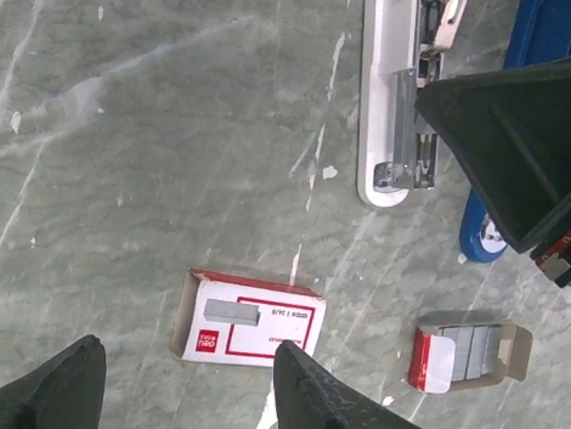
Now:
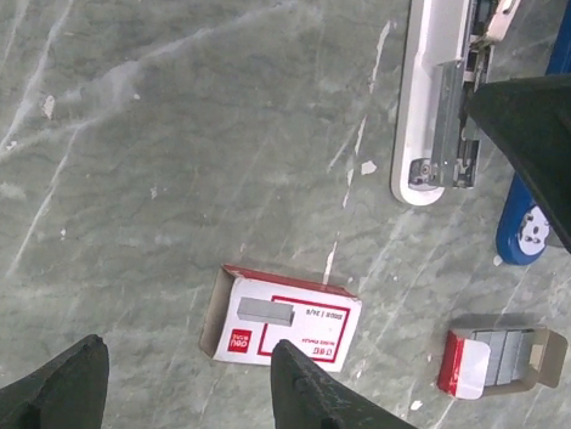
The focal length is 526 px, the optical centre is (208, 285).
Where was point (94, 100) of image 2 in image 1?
[59, 114]
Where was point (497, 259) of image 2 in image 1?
[461, 257]
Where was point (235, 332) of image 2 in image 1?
[202, 333]
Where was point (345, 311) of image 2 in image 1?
[310, 310]
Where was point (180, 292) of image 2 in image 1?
[149, 295]
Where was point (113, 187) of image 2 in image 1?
[80, 197]
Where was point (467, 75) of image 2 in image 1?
[420, 82]
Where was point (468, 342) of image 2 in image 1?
[434, 338]
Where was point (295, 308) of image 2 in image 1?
[261, 308]
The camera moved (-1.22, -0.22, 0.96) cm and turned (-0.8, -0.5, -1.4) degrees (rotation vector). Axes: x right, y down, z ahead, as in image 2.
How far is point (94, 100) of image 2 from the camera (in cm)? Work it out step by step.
Match in image 1: (59, 114)
Lens distortion: small
Without the rotation = (59, 114) rotated by (0.8, 0.5, 1.4) degrees = (68, 103)
Shift in x = 68 - 94 = -26 px
Pixels from centre = 68 - 208 = -140 px
Depth = (focal length × move right - pixels from centre × move ahead) / shift = (526 × (-1.22) - (-140) × 0.96) / (-26) = (-641.72 - (-134.4)) / (-26) = -507.32 / (-26) = 19.5 cm
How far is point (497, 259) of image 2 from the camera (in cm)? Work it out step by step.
Match in image 1: (461, 257)
Lens distortion: small
Without the rotation = (461, 257) rotated by (0.8, 0.5, 1.4) degrees = (468, 256)
Shift in x = 468 - 497 = -29 px
Pixels from centre = 468 - 208 = 260 px
Depth = (focal length × move right - pixels from centre × move ahead) / shift = (526 × (-1.22) - 260 × 0.96) / (-29) = (-641.72 - 249.6) / (-29) = -891.32 / (-29) = 30.7 cm
